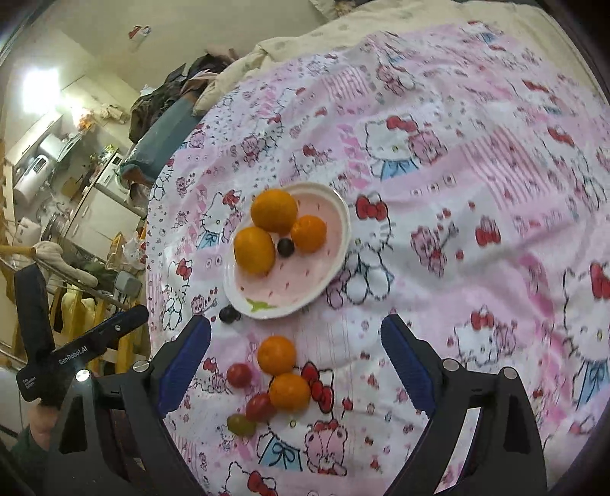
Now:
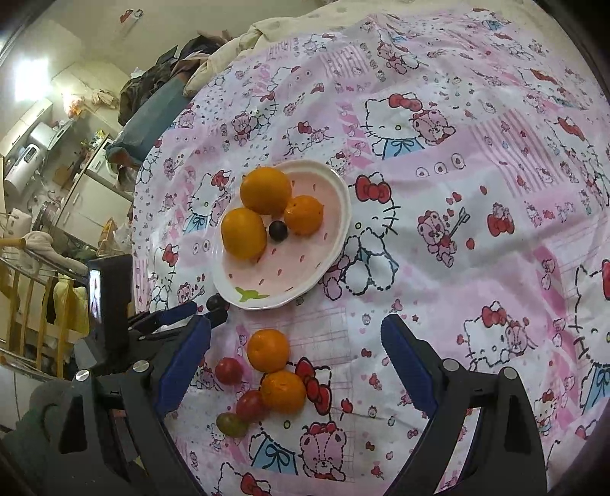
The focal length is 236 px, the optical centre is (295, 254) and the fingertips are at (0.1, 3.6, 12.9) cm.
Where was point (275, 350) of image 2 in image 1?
[282, 354]
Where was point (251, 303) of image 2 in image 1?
[260, 313]
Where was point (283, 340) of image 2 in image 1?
[289, 346]
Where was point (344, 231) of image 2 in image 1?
[345, 247]
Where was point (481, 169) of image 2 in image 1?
[470, 186]
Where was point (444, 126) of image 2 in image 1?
[437, 147]
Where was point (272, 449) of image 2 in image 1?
[278, 447]
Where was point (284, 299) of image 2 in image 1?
[291, 309]
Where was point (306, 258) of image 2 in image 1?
[311, 272]
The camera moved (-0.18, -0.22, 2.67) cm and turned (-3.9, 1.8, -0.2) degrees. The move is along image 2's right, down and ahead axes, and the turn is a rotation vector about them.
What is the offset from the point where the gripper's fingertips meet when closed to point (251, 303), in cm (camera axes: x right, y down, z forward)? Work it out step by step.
Match in image 1: (260, 313)
Lens distortion: small
With the camera's turn undone = (260, 313) rotated by (3.9, -1.8, 0.2) degrees = (253, 296)
Disparity in y = 296 - 303 = -7 px, too small to triangulate
Depth ≈ 24.2 cm
Right of the camera ≈ -4.7 cm
Down from the camera ≈ 5.2 cm
From the fingertips = (right, down, depth) - fingertips = (-4.7, 5.2, 24.2) - (0.1, 3.6, 12.9) = (-4.8, 1.6, 11.3) cm
Between the fingers? no
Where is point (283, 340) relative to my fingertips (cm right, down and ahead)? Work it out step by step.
Match in image 1: (289, 346)
Lens distortion: small
With the camera's turn undone = (289, 346) rotated by (3.9, -1.8, 0.2) degrees = (282, 328)
Disparity in y = 328 - 340 = -12 px
Pixels from centre = 328 - 254 = 74 px
Depth = (focal length * move down - pixels from centre * move ahead) / disparity = (236 * (-0.22) - 74 * 2.67) / (-12) = (-51.92 - 197.58) / (-12) = -249.5 / (-12) = 20.8 cm
Right of the camera ≈ -1.2 cm
Down from the camera ≈ 8.0 cm
From the fingertips = (right, down, depth) - fingertips = (-1.2, 8.0, 20.8) - (0.1, 3.6, 12.9) = (-1.3, 4.4, 7.9) cm
Between the fingers? no
